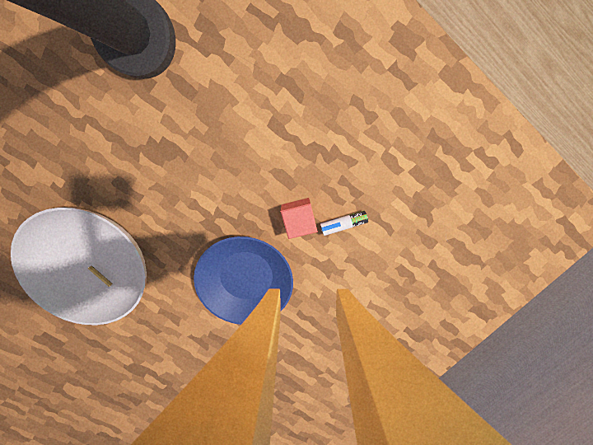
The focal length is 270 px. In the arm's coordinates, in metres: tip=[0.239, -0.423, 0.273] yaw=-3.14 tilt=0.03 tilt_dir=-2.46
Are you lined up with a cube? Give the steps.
Cube: pixel (298, 218)
Spot straight below the gripper: (297, 197)
Offset right in the image ≈ 0.000 m
Offset up in the image ≈ -0.020 m
Image right, in the arm's axes = (cos(yaw), sin(yaw)) = (cos(-3.14), sin(-3.14)) = (-1.000, -0.002)
Image up, in the arm's axes = (-sin(yaw), cos(yaw)) = (0.002, -1.000)
Move = offset right × image right + offset up × image up = 0.000 × (-1.000, -0.002) + (-0.020) × (0.002, -1.000) = (0.000, 0.020) m
Goal = tip + move = (0.239, -0.423) + (0.000, 0.020) = (0.239, -0.403) m
Distance to move = √(0.000² + 0.020²) = 0.02000 m
Lined up (within 0.02 m)? 0.02000 ≥ 0.02, so no
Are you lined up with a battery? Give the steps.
Battery: pixel (344, 222)
Spot straight below the gripper: (297, 197)
Offset right in the image ≈ 0.064 m
Offset up in the image ≈ -0.033 m
Image right, in the arm's axes = (cos(yaw), sin(yaw)) = (cos(-3.14), sin(-3.14)) = (-1.000, -0.002)
Image up, in the arm's axes = (-sin(yaw), cos(yaw)) = (0.002, -1.000)
Move = offset right × image right + offset up × image up = 0.064 × (-1.000, -0.002) + (-0.033) × (0.002, -1.000) = (-0.064, 0.033) m
Goal = tip + move = (0.239, -0.423) + (-0.064, 0.033) = (0.175, -0.390) m
Distance to move = √((-0.064)² + 0.033²) = 0.072 m
Lined up (within 0.02 m)? 0.072 ≥ 0.02, so no
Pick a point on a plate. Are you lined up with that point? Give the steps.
Plate: pixel (240, 277)
Spot straight below the gripper: (297, 197)
Offset right in the image ≈ -0.087 m
Offset up in the image ≈ -0.122 m
Image right, in the arm's axes = (cos(yaw), sin(yaw)) = (cos(-3.14), sin(-3.14)) = (-1.000, -0.002)
Image up, in the arm's axes = (-sin(yaw), cos(yaw)) = (0.002, -1.000)
Move = offset right × image right + offset up × image up = -0.087 × (-1.000, -0.002) + (-0.122) × (0.002, -1.000) = (0.087, 0.122) m
Goal = tip + move = (0.239, -0.423) + (0.087, 0.122) = (0.326, -0.301) m
Distance to move = √(0.087² + 0.122²) = 0.150 m
Lined up (within 0.02 m)? 0.150 ≥ 0.02, so no
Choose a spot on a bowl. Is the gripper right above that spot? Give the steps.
Bowl: pixel (67, 259)
Spot straight below the gripper: (297, 197)
Offset right in the image ≈ -0.340 m
Offset up in the image ≈ -0.088 m
Image right, in the arm's axes = (cos(yaw), sin(yaw)) = (cos(-3.14), sin(-3.14)) = (-1.000, -0.002)
Image up, in the arm's axes = (-sin(yaw), cos(yaw)) = (0.002, -1.000)
Move = offset right × image right + offset up × image up = -0.340 × (-1.000, -0.002) + (-0.088) × (0.002, -1.000) = (0.340, 0.089) m
Goal = tip + move = (0.239, -0.423) + (0.340, 0.089) = (0.579, -0.334) m
Distance to move = √(0.340² + 0.089²) = 0.351 m
Lined up (within 0.02 m)? 0.351 ≥ 0.02, so no
